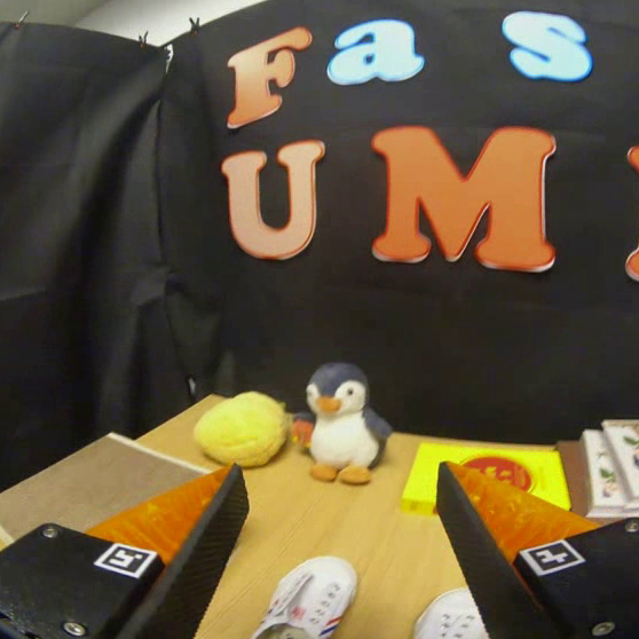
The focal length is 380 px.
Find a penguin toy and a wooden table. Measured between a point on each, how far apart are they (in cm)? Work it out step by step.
Penguin toy: at (342, 425), depth ≈ 58.5 cm
Wooden table: at (354, 530), depth ≈ 44.5 cm
Difference in the image plane ≈ 14.1 cm
Depth difference = 58.5 - 44.5 = 14.0 cm
Straight-line distance = √(difference in the image plane² + depth difference²) = √(14.1² + 14.0²) = 19.9 cm
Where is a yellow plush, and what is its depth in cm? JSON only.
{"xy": [243, 428], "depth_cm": 58.9}
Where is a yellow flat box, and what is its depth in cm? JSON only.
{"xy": [426, 475], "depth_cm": 51.4}
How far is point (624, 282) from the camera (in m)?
0.56
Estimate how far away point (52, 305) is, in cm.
80.0
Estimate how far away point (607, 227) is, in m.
0.55
